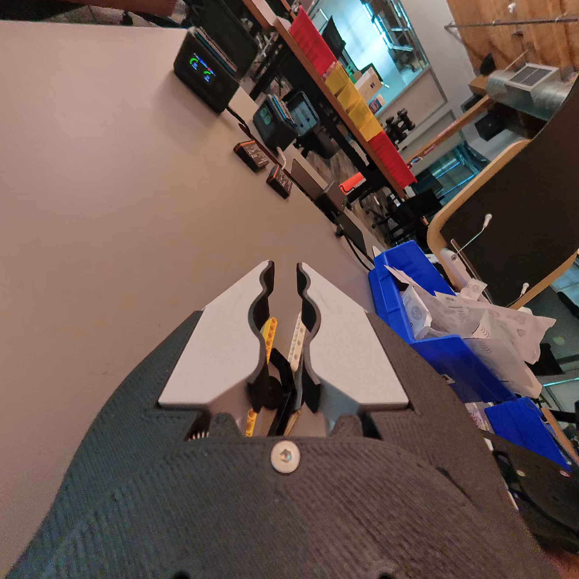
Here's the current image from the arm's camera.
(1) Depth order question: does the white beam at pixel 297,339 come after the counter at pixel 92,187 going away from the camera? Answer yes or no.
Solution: Yes.
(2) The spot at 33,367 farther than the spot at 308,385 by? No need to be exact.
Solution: 3 centimetres.
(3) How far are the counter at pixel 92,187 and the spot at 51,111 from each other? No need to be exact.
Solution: 6 centimetres.
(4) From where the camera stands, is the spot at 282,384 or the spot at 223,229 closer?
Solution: The spot at 282,384.
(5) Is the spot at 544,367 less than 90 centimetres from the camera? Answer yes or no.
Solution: No.
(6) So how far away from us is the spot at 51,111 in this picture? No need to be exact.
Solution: 17 centimetres.
